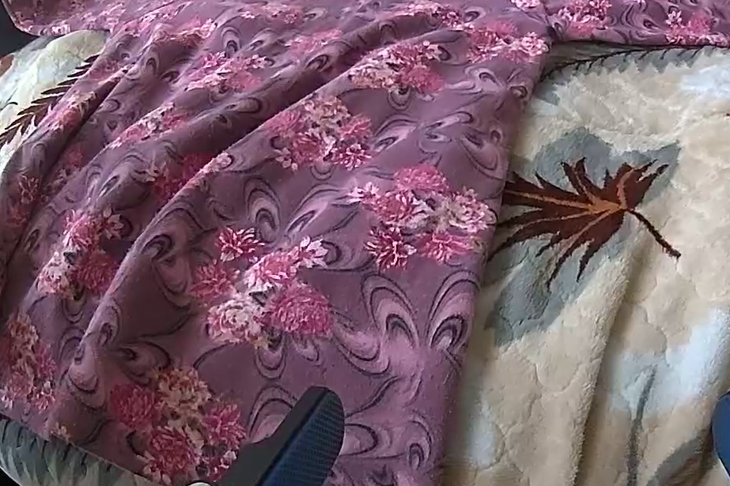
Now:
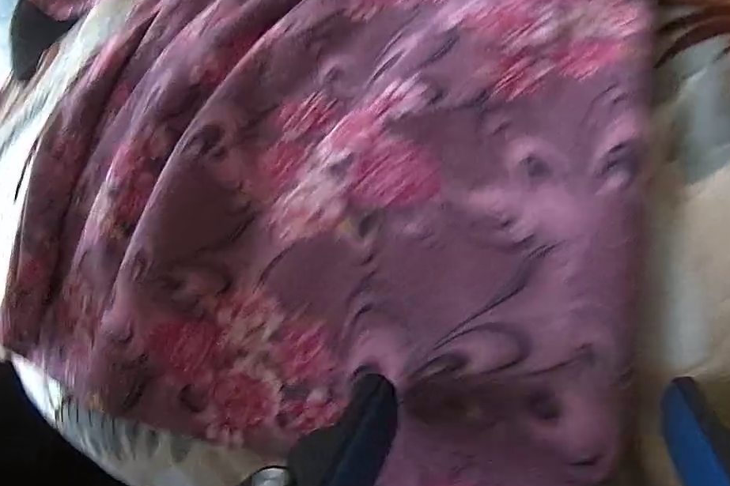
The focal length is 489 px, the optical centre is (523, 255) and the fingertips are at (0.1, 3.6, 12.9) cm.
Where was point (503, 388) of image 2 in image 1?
[359, 464]
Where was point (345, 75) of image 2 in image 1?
[271, 217]
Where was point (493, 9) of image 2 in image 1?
[385, 194]
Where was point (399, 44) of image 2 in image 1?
[314, 201]
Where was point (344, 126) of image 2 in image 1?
[267, 262]
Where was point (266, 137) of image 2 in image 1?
[206, 253]
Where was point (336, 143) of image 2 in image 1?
[260, 275]
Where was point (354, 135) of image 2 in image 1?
[275, 273]
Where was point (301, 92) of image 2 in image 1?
[237, 222]
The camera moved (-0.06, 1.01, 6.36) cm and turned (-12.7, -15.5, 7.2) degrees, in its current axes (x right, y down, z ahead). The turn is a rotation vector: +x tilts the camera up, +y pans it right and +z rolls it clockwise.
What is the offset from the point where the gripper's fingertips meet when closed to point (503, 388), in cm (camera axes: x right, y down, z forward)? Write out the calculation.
Match in image 1: (359, 464)
Lens distortion: too large to triangulate
Depth ≈ 11.2 cm
Right of the camera = (x - centre x) × depth / focal length = (503 - 523) × 11.2 / 489 = -0.5 cm
Down from the camera = (y - centre y) × depth / focal length = (388 - 255) × 11.2 / 489 = 3.0 cm
From the fingertips = (right, down, depth) - fingertips = (-0.5, 3.0, 11.2) - (0.1, 3.6, 12.9) = (-0.6, -0.6, -1.7) cm
Would the fingertips close on that exact spot? yes
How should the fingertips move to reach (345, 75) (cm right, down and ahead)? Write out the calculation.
Match in image 1: (271, 217)
Lens distortion: too large to triangulate
Depth ≈ 15.3 cm
Right of the camera ≈ -6.2 cm
Down from the camera ≈ -6.2 cm
From the fingertips = (right, down, depth) - fingertips = (-6.2, -6.2, 15.3) - (0.1, 3.6, 12.9) = (-6.3, -9.8, 2.4) cm
Would the fingertips close on that exact spot? no
